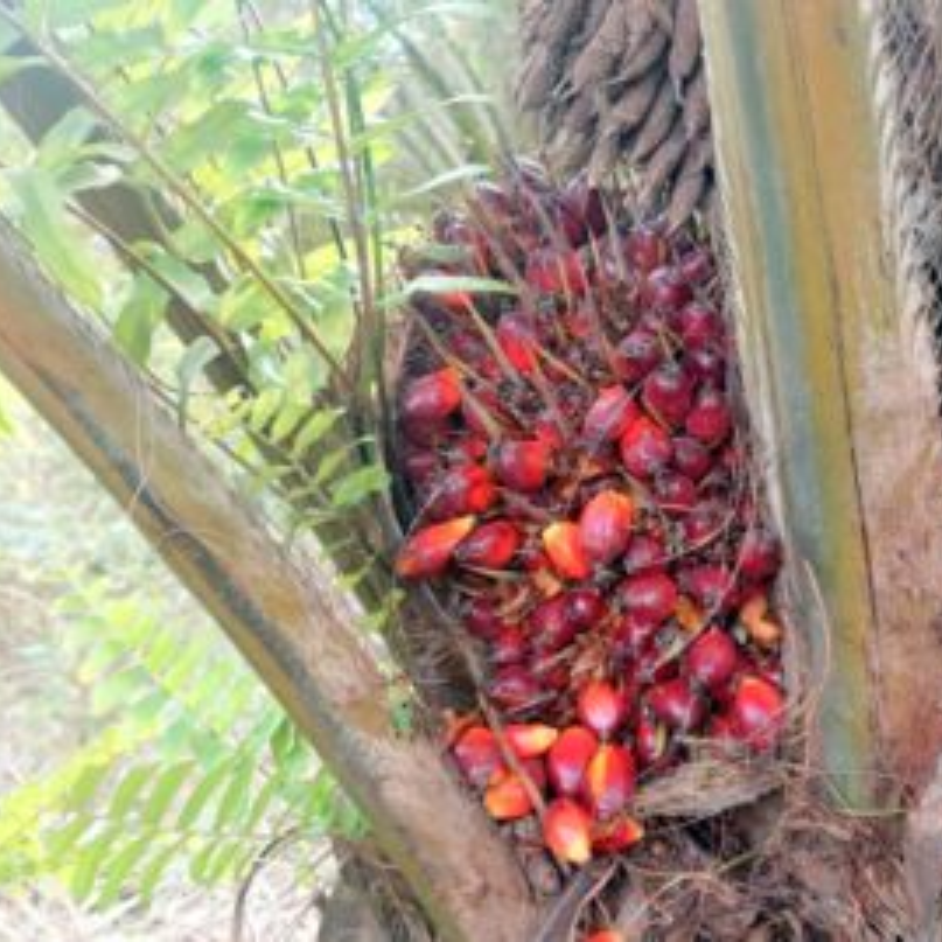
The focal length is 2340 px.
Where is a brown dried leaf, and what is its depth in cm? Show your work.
Location: (705, 789)
Opposite edges: (635, 803), (779, 775)
Apparent size = √((779 - 635)² + (803 - 775)²) = 147 px
Physical size ≈ 8.5 cm
Depth = focal length × physical size / apparent size = 2340 × 8.5 / 147 = 135.3 cm
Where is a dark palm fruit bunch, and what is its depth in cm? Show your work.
Location: (586, 506)
Opposite edges: (530, 169), (628, 842)
Apparent size = √((628 - 530)² + (842 - 169)²) = 680 px
Physical size ≈ 40.0 cm
Depth = focal length × physical size / apparent size = 2340 × 40.0 / 680 = 137.6 cm
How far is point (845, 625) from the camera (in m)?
1.32
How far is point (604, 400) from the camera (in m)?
1.37
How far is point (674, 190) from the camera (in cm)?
138.7
